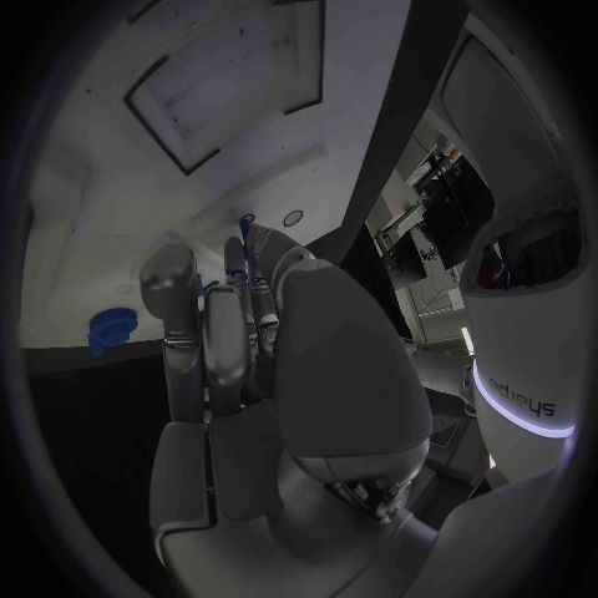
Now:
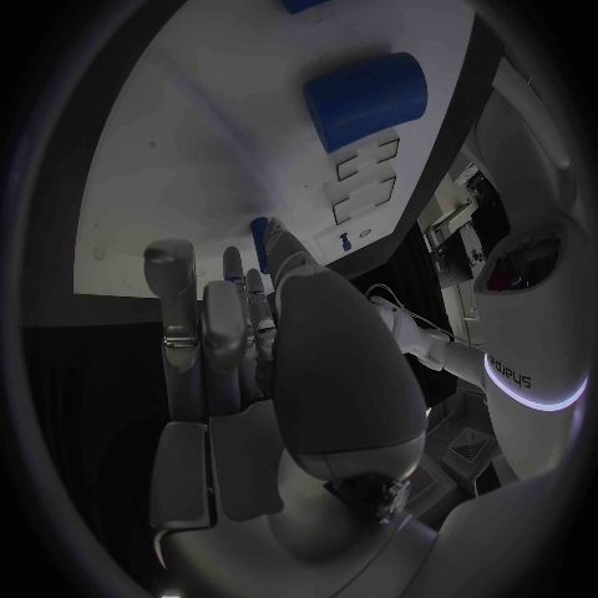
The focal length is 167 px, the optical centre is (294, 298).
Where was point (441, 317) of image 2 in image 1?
[397, 318]
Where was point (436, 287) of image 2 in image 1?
[389, 289]
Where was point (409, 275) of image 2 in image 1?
[361, 281]
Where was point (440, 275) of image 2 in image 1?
[392, 278]
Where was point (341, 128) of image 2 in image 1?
moved
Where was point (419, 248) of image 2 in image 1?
[369, 253]
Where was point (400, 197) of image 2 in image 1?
[350, 146]
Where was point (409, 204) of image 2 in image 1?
[364, 172]
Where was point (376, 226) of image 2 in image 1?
[313, 205]
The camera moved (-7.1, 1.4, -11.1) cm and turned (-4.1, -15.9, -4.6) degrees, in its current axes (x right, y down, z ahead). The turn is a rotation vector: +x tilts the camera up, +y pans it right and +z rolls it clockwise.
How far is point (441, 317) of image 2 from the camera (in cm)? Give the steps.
Match in image 1: (397, 318)
Lens distortion: too large to triangulate
Depth by eye ≈ 109.1 cm
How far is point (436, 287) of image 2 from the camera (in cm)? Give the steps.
Match in image 1: (389, 289)
Lens distortion: too large to triangulate
Depth by eye ≈ 111.7 cm
